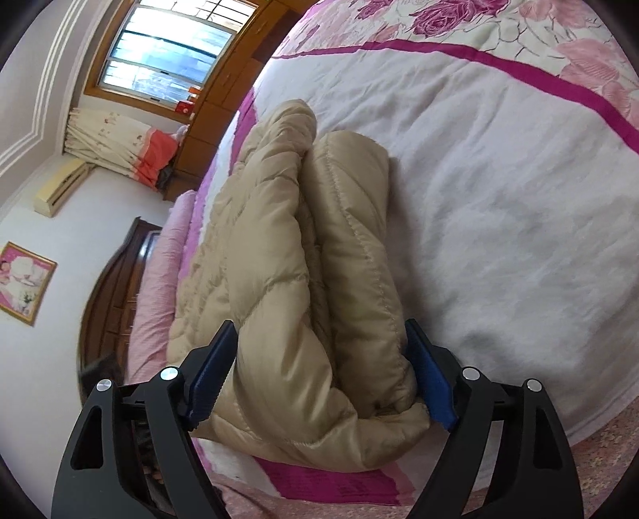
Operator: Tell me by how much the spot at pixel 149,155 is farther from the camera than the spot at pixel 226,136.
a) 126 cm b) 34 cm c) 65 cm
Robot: c
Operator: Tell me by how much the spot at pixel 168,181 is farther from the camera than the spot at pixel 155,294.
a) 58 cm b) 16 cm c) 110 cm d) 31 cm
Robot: c
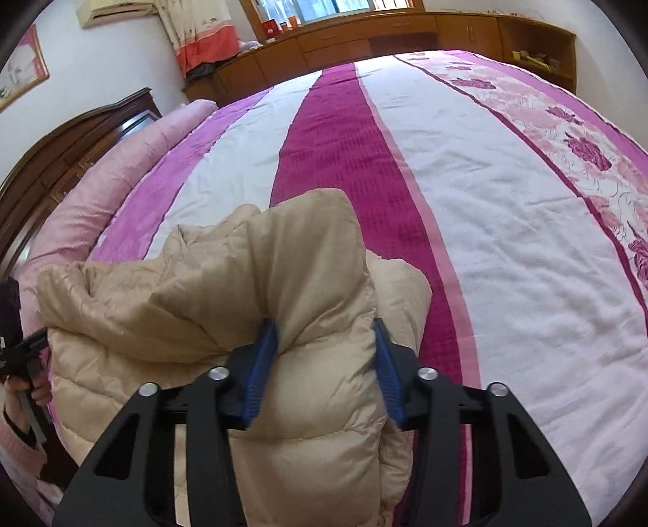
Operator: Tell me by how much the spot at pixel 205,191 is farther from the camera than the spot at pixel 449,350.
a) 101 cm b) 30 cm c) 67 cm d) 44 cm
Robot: b
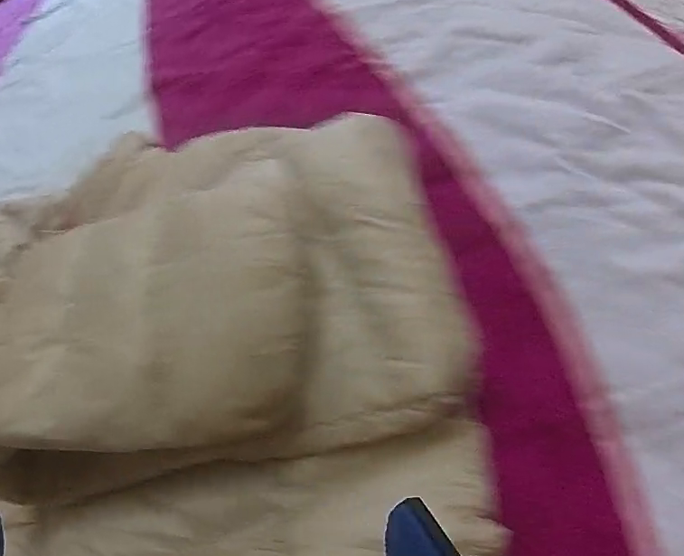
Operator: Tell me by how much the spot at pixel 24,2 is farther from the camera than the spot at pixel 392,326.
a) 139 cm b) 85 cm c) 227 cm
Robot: b
